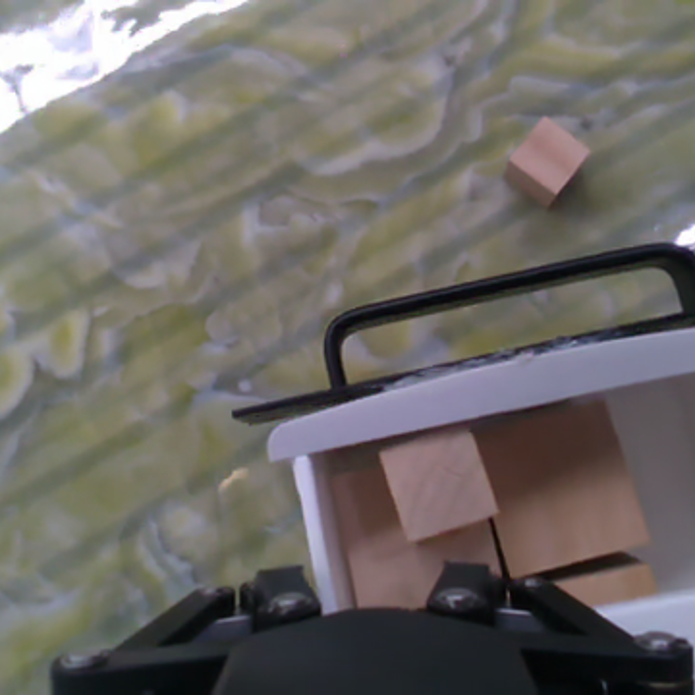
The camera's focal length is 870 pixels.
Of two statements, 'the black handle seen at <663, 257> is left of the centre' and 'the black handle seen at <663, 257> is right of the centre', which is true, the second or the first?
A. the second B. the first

A. the second

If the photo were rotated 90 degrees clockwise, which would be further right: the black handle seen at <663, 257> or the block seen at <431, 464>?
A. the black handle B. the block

A. the black handle

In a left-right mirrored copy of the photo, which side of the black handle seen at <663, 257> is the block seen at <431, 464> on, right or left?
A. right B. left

A. right

